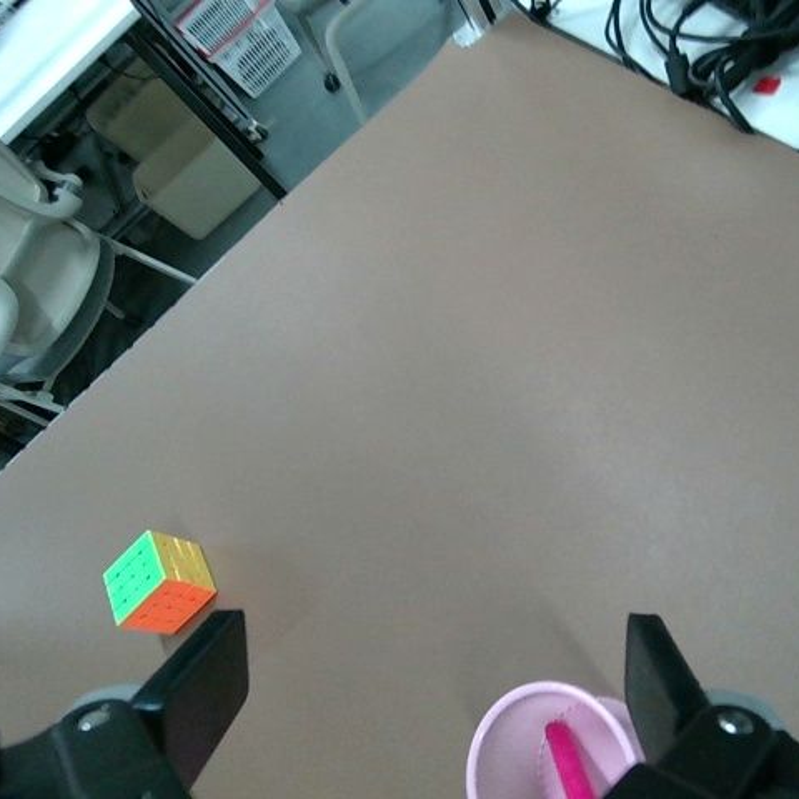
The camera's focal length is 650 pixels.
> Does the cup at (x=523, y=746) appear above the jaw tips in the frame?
No.
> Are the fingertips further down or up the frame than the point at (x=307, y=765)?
The fingertips are further up in the frame.
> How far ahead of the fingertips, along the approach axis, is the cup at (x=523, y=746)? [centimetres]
About 20.5 centimetres.
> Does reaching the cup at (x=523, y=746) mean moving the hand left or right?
Easy: right.
